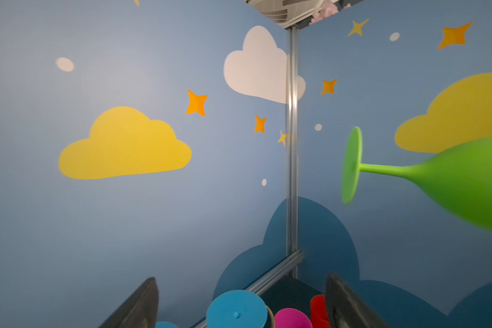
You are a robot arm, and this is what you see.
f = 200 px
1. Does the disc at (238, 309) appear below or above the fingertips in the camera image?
below
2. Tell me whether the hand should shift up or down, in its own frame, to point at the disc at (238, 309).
down
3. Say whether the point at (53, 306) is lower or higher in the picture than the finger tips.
lower
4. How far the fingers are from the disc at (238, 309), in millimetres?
195 mm
